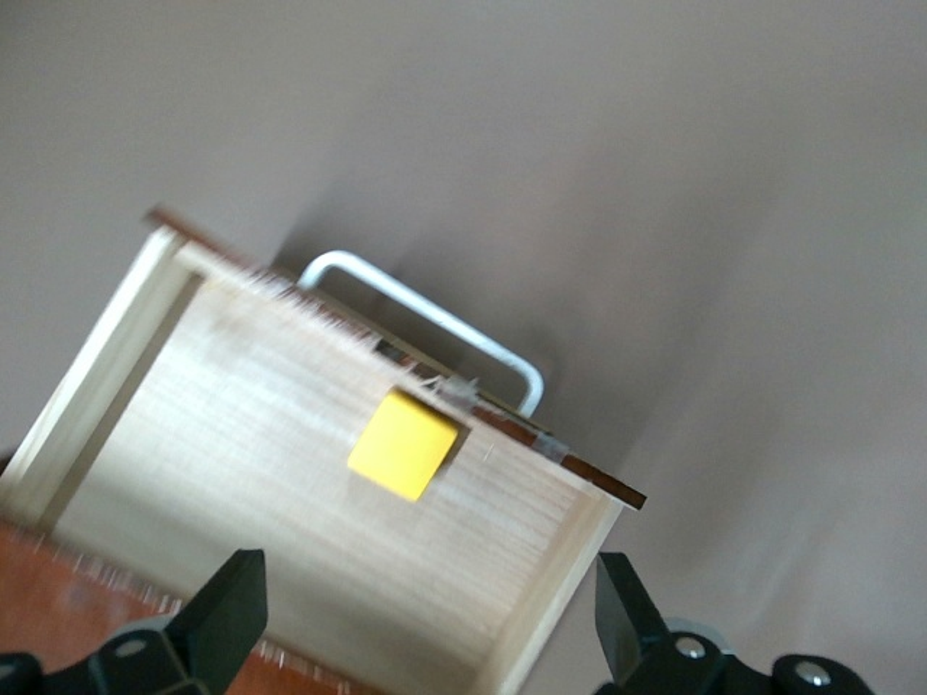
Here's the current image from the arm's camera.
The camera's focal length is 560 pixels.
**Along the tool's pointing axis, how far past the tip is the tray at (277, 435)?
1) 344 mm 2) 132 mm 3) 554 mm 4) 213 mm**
4

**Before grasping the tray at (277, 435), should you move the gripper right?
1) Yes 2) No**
2

